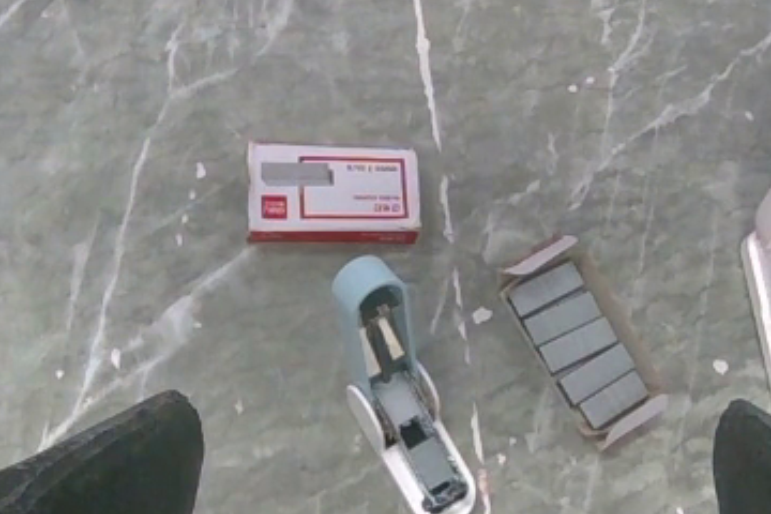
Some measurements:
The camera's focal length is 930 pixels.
**Give me the width of the red-and-white cardboard box, please. Report lengths in mm.**
I'd estimate 39 mm.

**So how far away from us is the red-and-white cardboard box in this picture (mm)?**
370 mm, roughly.

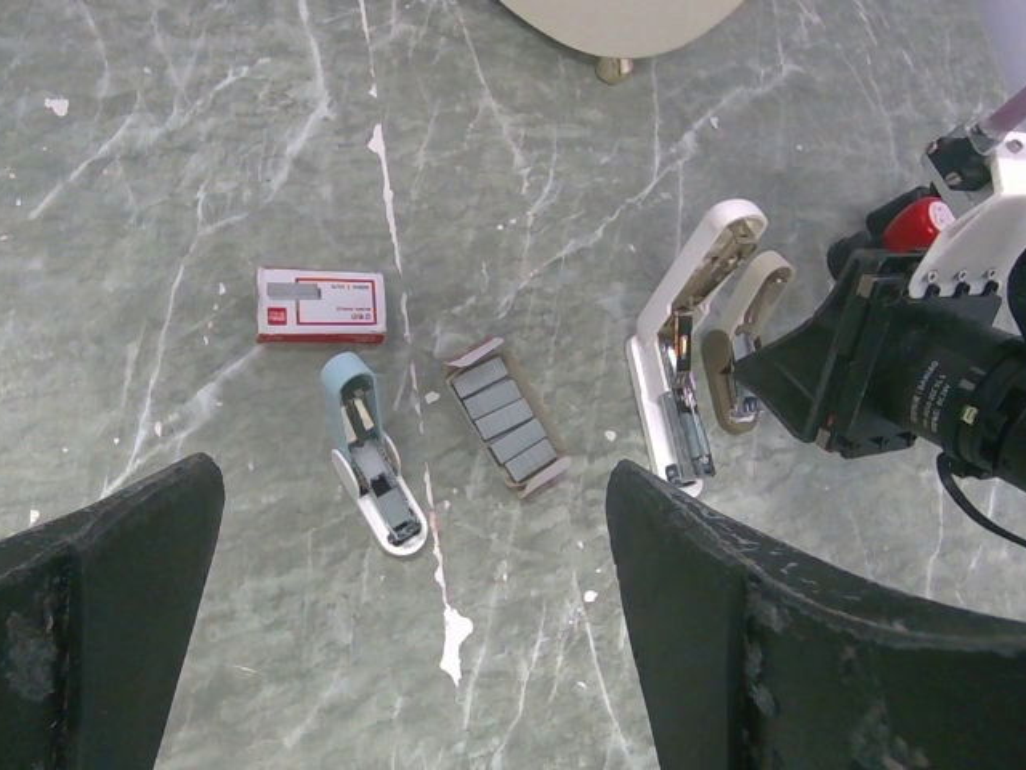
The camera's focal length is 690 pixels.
**So how far away from us is the red-and-white cardboard box near (319, 305) in this picture (mm)?**
371 mm, roughly.

